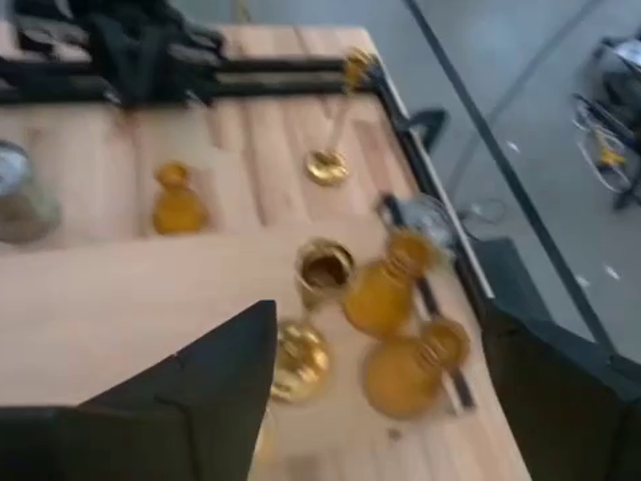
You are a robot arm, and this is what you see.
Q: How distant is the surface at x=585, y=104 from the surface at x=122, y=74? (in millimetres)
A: It's about 2532 millimetres.
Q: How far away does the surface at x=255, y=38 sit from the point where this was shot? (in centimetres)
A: 76.6 centimetres from the camera.
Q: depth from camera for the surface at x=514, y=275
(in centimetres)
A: I'd estimate 81.7 centimetres.
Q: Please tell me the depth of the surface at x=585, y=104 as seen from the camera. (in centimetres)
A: Its depth is about 226.3 centimetres.
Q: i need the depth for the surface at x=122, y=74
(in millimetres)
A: 401 millimetres from the camera.
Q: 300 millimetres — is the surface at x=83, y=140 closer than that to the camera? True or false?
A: false
